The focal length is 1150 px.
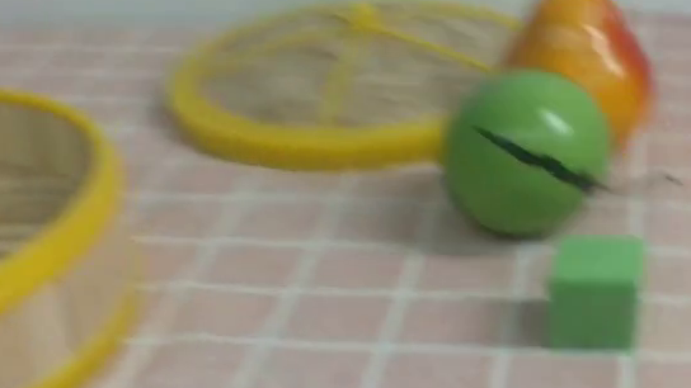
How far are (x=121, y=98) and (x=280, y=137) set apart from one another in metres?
0.143

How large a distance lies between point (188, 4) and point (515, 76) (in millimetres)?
361

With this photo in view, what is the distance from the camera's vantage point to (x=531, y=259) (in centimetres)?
50.2

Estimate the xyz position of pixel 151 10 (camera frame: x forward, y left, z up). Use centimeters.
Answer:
(81.2, 12.9, 12.3)

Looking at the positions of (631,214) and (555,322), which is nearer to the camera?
(555,322)

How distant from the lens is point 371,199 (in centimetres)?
56.6

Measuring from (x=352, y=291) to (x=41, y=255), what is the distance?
5.24 inches

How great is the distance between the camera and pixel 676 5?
2.397 feet

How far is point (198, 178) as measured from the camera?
0.604 m

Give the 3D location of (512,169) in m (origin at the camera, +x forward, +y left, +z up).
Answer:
(0.484, -0.070, 0.011)

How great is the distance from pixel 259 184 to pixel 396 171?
0.069 meters

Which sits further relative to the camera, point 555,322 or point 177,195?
point 177,195

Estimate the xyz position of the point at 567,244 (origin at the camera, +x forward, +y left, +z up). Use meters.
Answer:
(0.446, -0.087, -0.019)

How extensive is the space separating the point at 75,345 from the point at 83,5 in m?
0.427

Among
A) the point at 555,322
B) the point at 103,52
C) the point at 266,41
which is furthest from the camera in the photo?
the point at 103,52

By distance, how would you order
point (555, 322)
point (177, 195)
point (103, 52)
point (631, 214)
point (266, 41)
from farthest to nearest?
point (103, 52) > point (266, 41) > point (177, 195) > point (631, 214) > point (555, 322)

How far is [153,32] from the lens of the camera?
31.48 inches

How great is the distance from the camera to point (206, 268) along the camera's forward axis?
0.526 meters

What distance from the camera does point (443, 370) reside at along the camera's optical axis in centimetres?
43.8

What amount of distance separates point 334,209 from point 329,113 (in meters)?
0.070

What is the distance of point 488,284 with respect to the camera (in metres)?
0.488

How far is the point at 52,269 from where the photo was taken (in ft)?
1.390
